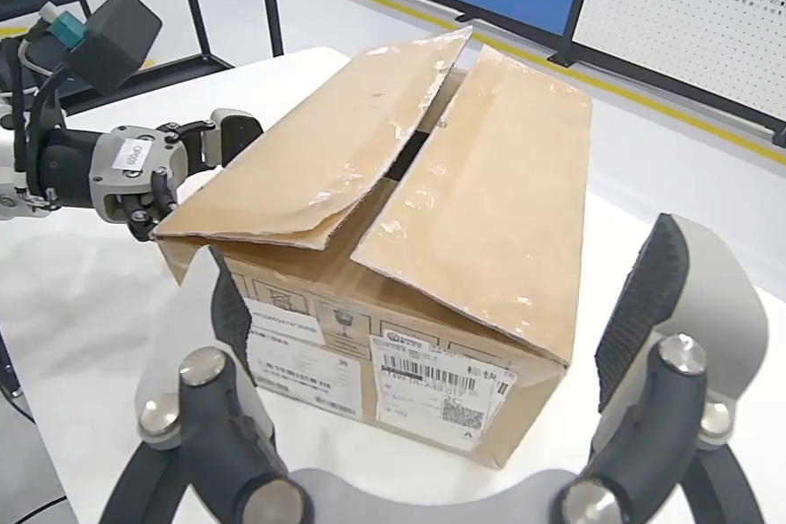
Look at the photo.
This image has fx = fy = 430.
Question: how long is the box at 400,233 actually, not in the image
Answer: 34.7 cm

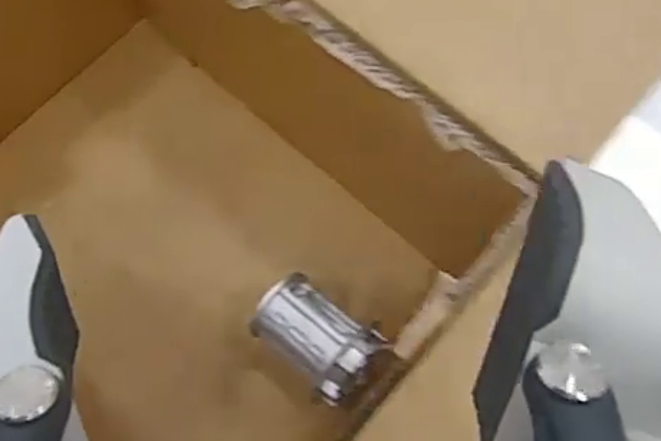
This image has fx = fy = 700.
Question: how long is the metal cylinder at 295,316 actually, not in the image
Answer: 6.8 cm

